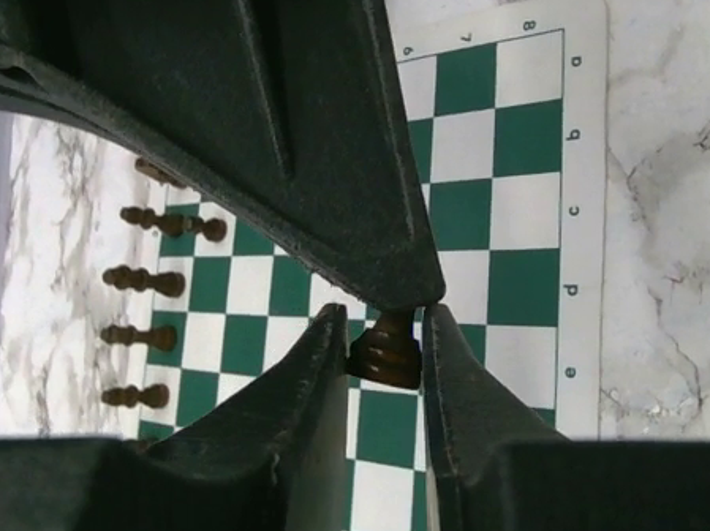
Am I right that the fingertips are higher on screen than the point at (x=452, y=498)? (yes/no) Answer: Yes.
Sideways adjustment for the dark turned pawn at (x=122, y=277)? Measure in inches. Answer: Left 7.0 inches.
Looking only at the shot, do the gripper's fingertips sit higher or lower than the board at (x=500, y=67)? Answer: Lower.
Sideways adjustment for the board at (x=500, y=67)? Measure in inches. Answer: Right 2.0 inches.
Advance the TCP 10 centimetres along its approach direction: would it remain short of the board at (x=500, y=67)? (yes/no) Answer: Yes.
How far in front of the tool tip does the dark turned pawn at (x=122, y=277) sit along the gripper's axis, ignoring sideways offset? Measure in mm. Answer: 172 millimetres.
